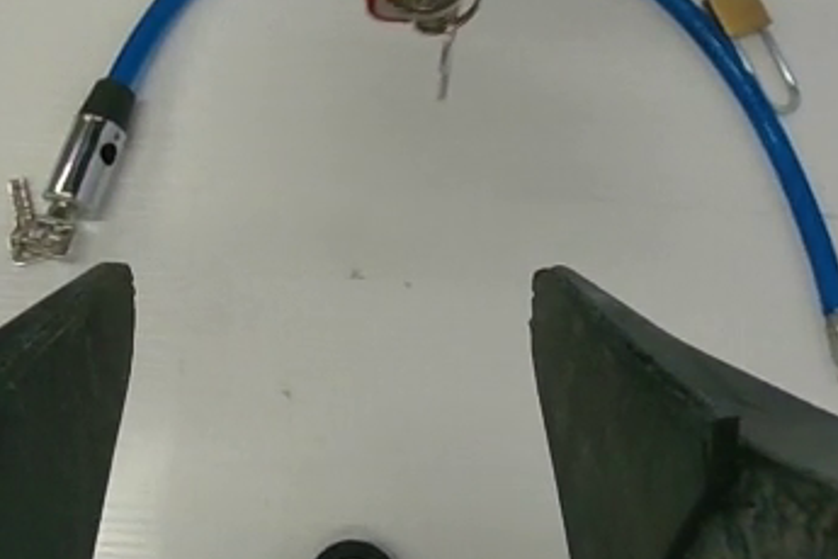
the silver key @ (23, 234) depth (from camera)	413 mm.
